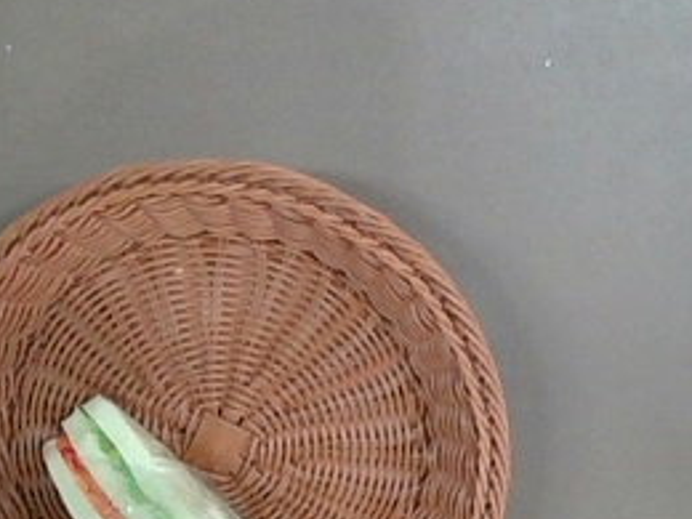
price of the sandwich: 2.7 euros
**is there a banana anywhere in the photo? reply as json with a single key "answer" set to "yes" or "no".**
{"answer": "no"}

**The wicker basket at 384,320 is how far from the camera? Use centimeters.**
53.6 cm

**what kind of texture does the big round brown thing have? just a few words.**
woven wicker strands

**i need the depth for the surface at 134,131
Use centimeters.**
53.7 cm

**What's the distance to the surface at 70,304 from the camera position? Use centimeters.**
53.4 cm

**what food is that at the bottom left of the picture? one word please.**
sandwich

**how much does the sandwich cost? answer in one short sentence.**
the sandwich costs 2.7 euros.

